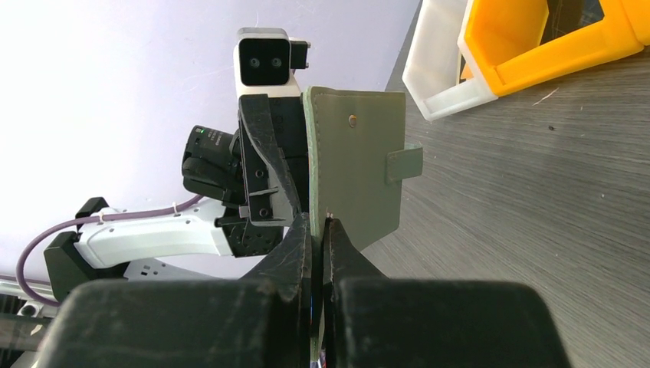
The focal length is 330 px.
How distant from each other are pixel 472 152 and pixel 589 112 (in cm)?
12.6

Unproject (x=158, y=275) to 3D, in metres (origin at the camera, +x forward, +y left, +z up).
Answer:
(0.469, 0.240, -0.129)

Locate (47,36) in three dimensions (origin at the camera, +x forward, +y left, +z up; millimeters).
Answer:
(625, 533, 283)

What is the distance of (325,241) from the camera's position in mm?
109

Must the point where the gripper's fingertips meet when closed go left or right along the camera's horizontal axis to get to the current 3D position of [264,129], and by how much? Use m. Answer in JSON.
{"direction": "left", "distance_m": 0.042}

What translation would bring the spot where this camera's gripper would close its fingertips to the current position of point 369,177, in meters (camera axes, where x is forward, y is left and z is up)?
(0.015, -0.024, 0.021)

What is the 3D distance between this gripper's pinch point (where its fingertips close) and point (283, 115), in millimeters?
135

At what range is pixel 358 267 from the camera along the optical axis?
0.087 metres

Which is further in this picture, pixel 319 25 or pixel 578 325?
pixel 319 25

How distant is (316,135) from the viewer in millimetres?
128

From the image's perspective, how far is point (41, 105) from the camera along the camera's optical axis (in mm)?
654

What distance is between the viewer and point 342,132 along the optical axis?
0.144 m

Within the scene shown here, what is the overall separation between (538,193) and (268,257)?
27.0 centimetres

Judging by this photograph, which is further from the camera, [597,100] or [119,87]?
[119,87]

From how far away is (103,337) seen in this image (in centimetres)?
3.0

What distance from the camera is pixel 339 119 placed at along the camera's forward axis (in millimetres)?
142

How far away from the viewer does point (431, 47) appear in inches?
16.75

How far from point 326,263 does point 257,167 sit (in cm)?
17.2

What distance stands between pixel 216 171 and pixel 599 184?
1.049 feet

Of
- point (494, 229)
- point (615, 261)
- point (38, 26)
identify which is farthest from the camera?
point (38, 26)

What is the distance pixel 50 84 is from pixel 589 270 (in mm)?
878

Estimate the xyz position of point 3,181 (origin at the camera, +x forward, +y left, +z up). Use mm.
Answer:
(678, 668, 8)

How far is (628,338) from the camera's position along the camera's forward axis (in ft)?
0.638

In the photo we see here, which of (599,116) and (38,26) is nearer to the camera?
(599,116)

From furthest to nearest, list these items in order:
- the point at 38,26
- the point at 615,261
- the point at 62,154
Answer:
the point at 62,154 → the point at 38,26 → the point at 615,261

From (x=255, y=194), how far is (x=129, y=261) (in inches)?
11.59

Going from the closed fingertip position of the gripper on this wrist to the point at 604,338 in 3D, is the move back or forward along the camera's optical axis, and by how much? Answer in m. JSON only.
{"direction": "forward", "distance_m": 0.055}
